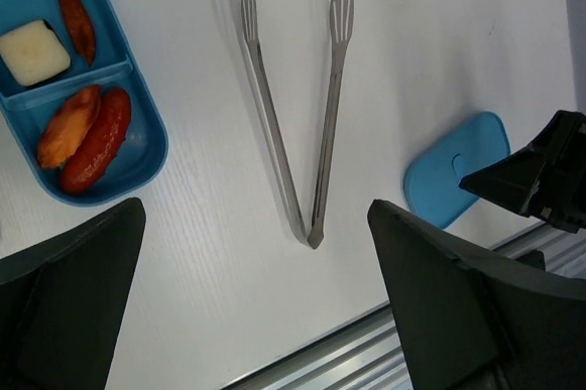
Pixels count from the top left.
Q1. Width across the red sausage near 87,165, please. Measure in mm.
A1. ~27 millimeters

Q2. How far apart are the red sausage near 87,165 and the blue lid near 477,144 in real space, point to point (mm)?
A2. ~475 millimeters

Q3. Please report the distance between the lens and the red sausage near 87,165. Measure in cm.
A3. ~31.2 centimeters

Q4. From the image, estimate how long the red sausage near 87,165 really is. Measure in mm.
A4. ~92 millimeters

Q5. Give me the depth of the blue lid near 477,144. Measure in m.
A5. ~0.521 meters

